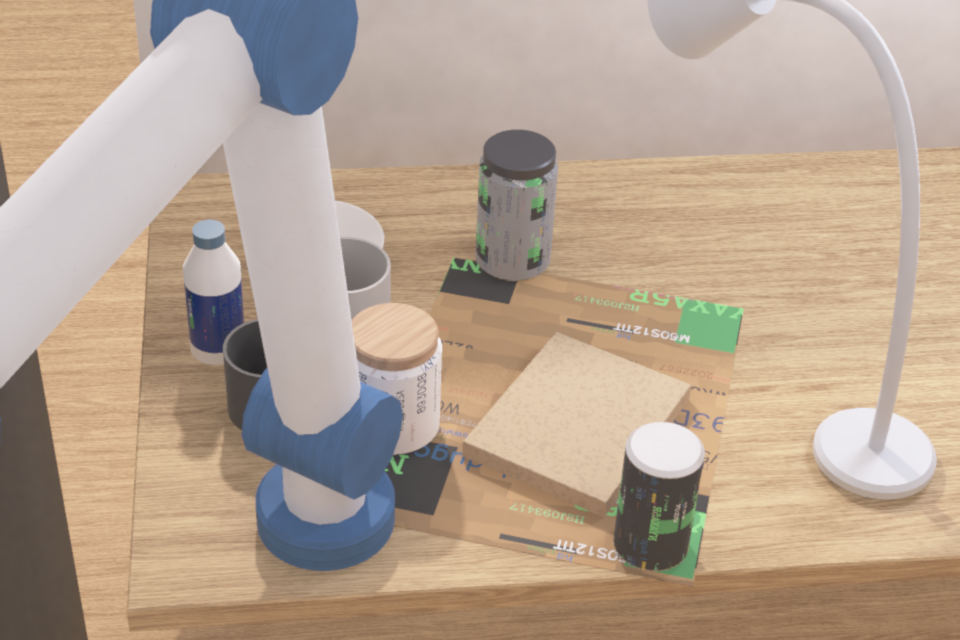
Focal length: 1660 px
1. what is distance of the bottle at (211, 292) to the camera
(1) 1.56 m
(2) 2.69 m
(1) 1.56 m
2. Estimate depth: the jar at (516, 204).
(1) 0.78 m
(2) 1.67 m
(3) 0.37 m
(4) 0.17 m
(2) 1.67 m
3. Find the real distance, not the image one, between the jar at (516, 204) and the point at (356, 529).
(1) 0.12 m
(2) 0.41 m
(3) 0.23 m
(2) 0.41 m
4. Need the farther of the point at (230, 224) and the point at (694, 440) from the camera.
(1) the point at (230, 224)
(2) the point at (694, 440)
(1) the point at (230, 224)
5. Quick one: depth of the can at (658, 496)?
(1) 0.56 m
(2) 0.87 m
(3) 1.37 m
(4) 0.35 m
(3) 1.37 m
